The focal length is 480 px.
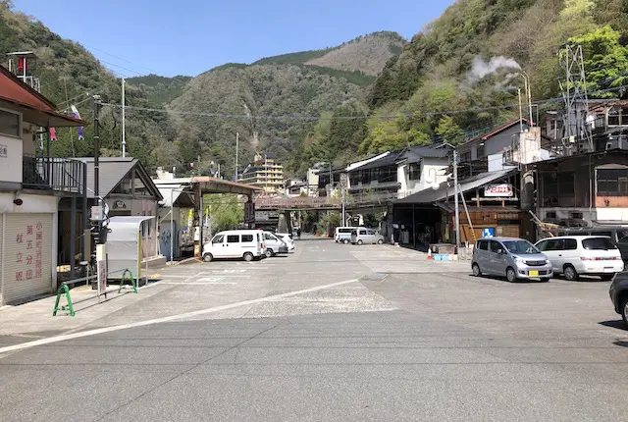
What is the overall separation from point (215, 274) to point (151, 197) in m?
7.25

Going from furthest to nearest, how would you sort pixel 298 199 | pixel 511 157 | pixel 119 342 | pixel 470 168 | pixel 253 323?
pixel 298 199, pixel 470 168, pixel 511 157, pixel 253 323, pixel 119 342

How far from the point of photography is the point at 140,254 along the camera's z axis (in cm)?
1792

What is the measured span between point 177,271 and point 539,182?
25194mm

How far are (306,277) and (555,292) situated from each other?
382 inches

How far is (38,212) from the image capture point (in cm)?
1461

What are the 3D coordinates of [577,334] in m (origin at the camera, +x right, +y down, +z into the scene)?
(4.81, 2.25, 8.80)

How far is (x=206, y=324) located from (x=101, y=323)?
2.50 metres

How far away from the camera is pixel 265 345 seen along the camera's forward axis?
817cm

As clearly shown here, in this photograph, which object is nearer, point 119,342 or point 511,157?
point 119,342

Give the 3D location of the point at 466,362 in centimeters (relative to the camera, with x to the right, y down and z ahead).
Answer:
(219, 218, 691)

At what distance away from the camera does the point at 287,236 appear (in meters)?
40.9

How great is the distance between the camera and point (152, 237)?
27172 millimetres

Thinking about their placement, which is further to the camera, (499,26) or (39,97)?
(499,26)

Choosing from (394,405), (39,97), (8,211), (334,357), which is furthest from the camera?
(39,97)

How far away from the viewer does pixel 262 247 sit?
3153 cm

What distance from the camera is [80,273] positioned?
712 inches

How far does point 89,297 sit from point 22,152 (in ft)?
15.4

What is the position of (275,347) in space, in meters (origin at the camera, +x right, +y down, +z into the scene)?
(-0.65, 2.28, 8.02)

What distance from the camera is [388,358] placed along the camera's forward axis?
7.20 m

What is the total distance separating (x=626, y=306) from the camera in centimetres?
924

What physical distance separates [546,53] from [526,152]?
18.8 m
